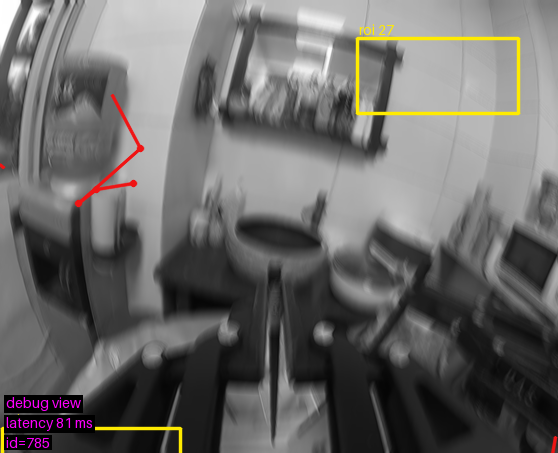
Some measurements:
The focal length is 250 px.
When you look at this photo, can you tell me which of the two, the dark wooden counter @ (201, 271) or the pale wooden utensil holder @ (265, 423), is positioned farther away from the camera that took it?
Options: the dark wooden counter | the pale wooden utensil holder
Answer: the dark wooden counter
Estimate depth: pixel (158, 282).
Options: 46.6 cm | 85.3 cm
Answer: 85.3 cm
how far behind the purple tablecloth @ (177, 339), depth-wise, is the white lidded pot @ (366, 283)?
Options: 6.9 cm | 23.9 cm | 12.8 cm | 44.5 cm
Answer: 23.9 cm
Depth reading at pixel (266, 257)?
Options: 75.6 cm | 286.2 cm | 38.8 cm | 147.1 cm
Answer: 75.6 cm
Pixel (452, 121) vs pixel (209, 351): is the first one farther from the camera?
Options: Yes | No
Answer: Yes
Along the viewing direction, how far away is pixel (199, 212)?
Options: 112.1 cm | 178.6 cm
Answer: 112.1 cm
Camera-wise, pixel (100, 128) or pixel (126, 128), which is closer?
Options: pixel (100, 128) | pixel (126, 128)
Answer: pixel (100, 128)
